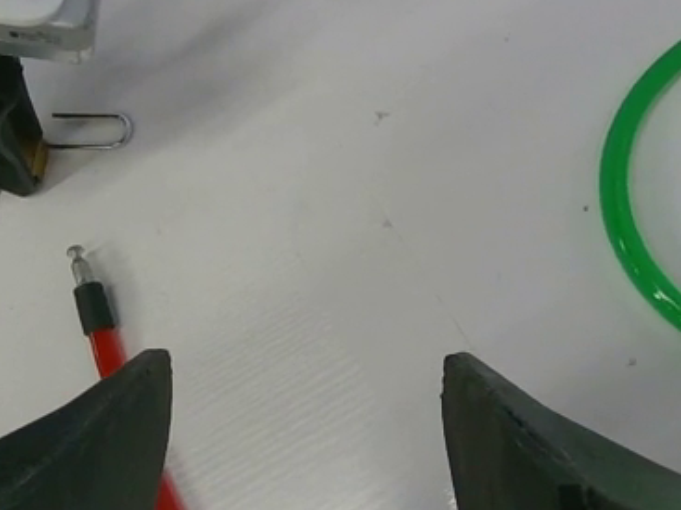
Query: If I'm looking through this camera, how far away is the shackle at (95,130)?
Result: approx. 42 cm
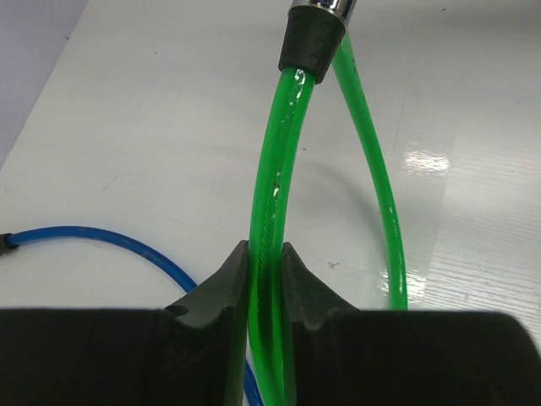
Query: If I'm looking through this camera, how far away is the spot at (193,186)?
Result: approx. 33 cm
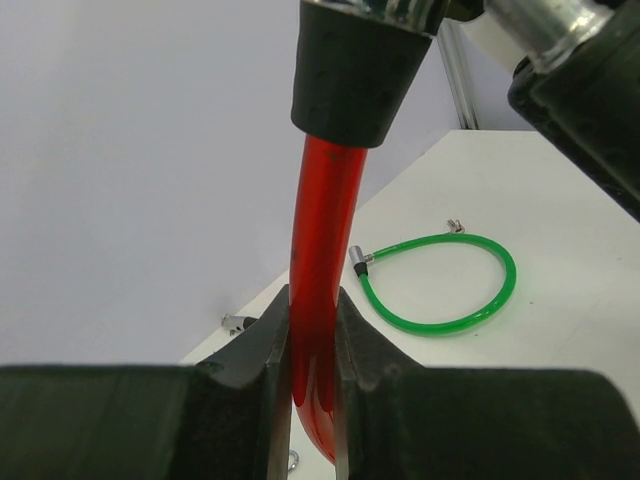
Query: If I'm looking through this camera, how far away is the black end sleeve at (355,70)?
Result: approx. 7 cm
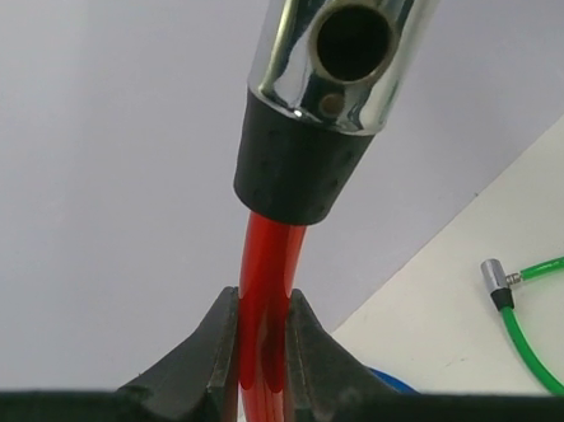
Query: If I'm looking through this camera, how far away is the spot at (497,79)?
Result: approx. 63 cm
